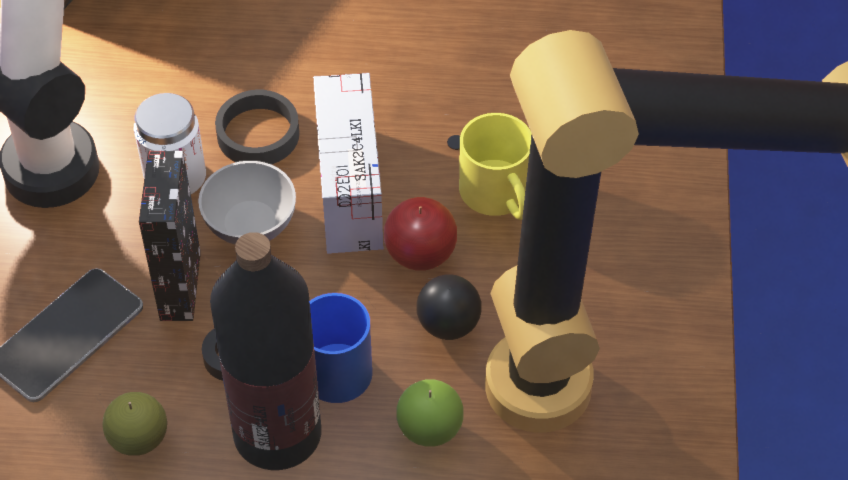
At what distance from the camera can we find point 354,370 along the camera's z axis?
1778mm

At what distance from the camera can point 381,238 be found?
6.274 ft

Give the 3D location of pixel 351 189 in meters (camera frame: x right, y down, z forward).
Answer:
(-0.074, -0.052, 1.853)

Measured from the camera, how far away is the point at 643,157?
78.87 inches

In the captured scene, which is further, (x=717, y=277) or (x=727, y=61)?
(x=727, y=61)

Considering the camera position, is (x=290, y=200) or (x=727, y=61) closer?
(x=290, y=200)

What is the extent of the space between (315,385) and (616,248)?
15.68 inches

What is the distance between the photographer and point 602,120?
142.9cm

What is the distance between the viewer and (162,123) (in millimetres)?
1894

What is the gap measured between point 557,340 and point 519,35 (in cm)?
54.9

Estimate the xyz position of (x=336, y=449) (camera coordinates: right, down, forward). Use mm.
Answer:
(-86, 207, 1784)

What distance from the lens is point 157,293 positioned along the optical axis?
183.4 cm

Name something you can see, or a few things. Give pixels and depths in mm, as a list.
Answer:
- ball (449, 307): 1811 mm

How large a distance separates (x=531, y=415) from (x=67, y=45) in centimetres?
73.6

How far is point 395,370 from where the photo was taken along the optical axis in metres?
1.838

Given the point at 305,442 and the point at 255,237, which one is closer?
the point at 255,237

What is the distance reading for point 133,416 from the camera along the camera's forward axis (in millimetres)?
1741

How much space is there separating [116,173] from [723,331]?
68.1 cm
